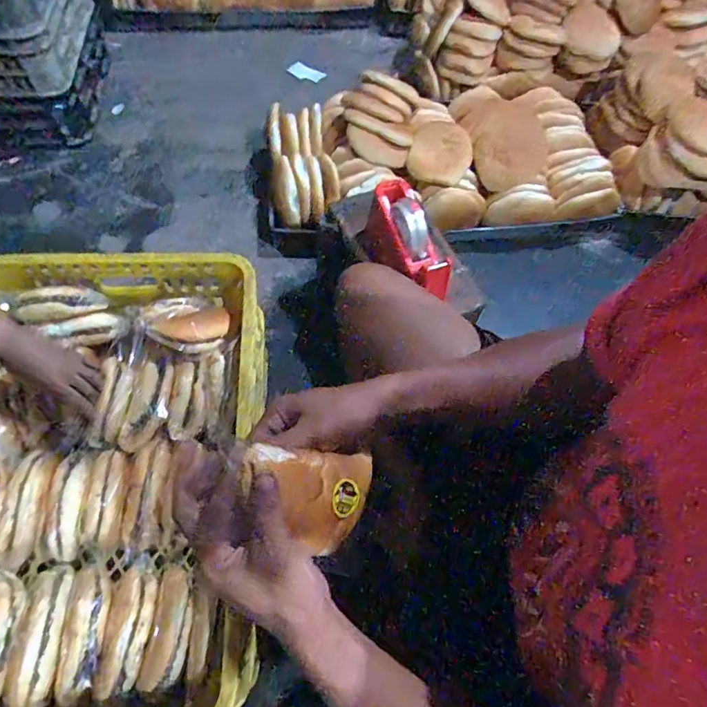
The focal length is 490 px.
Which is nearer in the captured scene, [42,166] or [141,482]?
[141,482]

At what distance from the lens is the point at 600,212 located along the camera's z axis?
1.166 meters

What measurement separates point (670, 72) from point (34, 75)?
1.613 metres

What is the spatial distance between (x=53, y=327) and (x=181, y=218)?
25.25 inches

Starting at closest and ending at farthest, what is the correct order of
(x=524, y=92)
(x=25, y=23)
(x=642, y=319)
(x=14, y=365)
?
(x=642, y=319) < (x=14, y=365) < (x=25, y=23) < (x=524, y=92)

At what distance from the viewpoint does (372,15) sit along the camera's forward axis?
59.00 inches

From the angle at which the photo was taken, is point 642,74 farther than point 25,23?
Yes

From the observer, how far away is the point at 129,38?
4.401 ft

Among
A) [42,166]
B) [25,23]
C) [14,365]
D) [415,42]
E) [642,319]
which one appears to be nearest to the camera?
[642,319]

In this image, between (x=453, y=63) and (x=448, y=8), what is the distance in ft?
0.821

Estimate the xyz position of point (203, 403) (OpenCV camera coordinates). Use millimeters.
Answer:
(-219, 73, 713)

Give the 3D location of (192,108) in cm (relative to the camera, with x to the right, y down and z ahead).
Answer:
(-47.8, -72.3, 145.1)

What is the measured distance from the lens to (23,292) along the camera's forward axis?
2.396 feet

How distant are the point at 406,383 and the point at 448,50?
3.790 ft

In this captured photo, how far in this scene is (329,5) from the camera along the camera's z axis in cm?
161.9

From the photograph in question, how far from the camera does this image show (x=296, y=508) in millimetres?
347

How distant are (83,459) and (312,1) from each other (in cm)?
166.8

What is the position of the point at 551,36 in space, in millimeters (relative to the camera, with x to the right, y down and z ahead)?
(512, -820, 1280)

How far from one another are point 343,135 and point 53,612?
1.010 m

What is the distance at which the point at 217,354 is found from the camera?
734 mm

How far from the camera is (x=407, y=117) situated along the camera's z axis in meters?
1.161

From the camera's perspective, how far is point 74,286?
759 mm

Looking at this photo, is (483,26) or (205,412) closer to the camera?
(205,412)
